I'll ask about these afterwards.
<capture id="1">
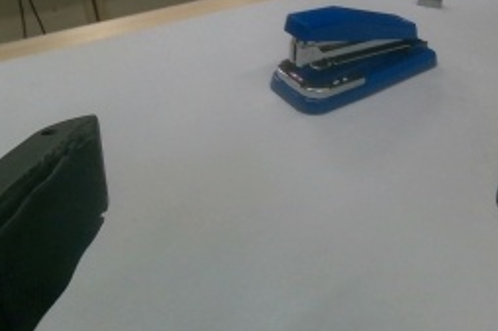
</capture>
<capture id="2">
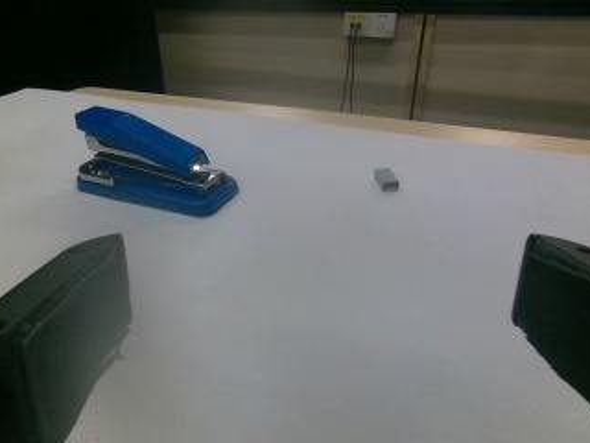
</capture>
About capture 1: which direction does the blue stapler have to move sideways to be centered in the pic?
left

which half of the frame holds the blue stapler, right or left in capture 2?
left

